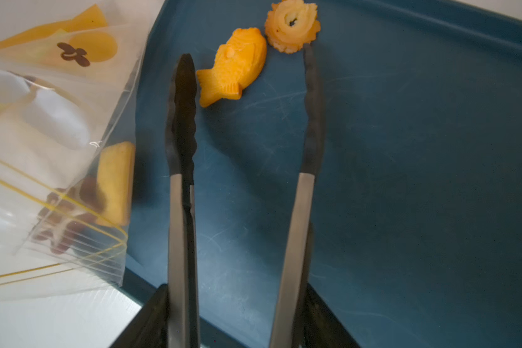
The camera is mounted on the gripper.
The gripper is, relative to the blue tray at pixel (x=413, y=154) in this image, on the left.
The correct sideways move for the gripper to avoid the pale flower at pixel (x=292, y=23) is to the left.
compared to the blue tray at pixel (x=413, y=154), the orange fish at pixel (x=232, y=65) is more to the left in this shot.
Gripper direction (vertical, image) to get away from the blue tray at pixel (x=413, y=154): down.
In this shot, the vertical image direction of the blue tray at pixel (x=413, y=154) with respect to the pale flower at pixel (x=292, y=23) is down.
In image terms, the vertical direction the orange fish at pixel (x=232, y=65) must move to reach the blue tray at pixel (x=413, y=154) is down.
